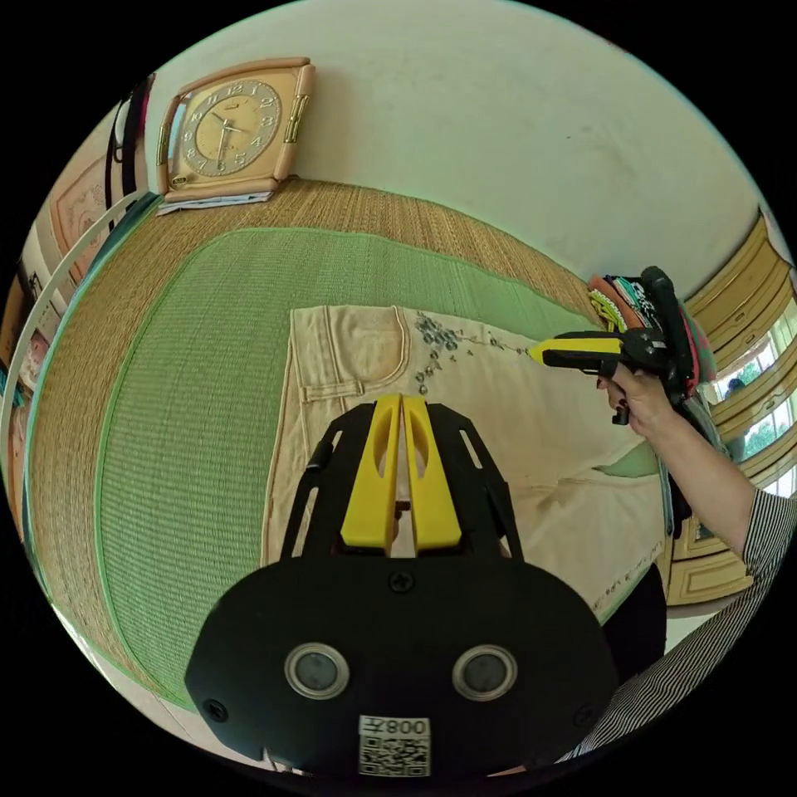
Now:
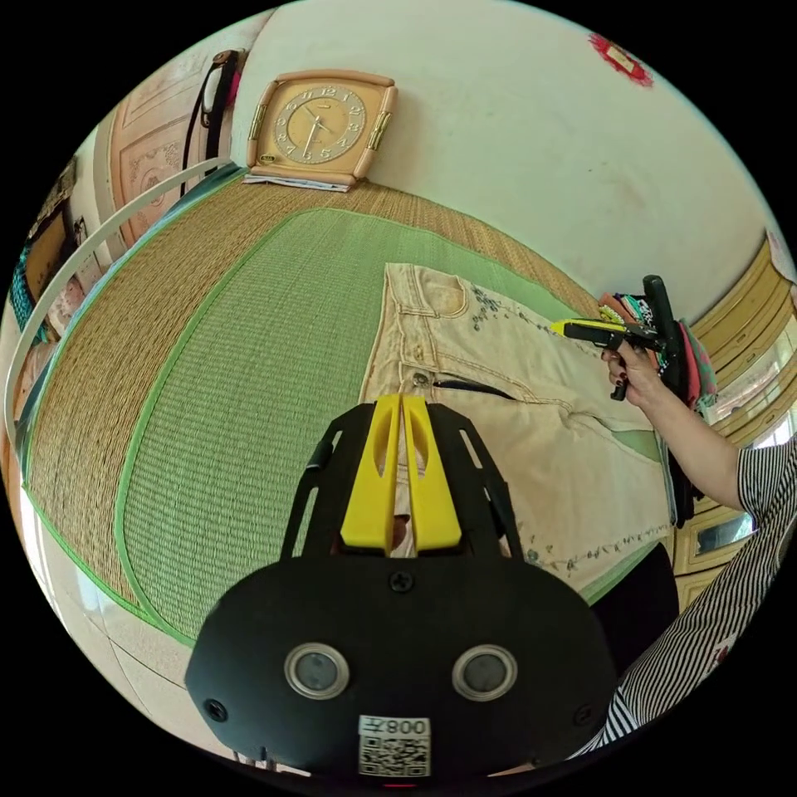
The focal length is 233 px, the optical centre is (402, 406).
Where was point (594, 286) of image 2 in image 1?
[582, 267]
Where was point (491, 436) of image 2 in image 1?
hidden
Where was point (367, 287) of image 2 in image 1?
[268, 357]
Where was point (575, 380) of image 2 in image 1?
[563, 419]
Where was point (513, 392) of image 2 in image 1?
hidden
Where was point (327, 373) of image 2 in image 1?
[228, 507]
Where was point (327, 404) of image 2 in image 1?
[236, 547]
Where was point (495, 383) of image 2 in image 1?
hidden
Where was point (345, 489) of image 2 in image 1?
on the gripper
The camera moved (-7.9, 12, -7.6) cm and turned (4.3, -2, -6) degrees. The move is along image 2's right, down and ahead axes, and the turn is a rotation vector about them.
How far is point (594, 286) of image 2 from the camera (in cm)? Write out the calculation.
Same point in image 1: (582, 267)
Lens distortion: too large to triangulate
Depth by eye ≈ 73.6 cm
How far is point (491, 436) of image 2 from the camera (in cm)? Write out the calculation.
Same point in image 1: hidden, so can't triangulate
Depth by eye ≈ 25.2 cm
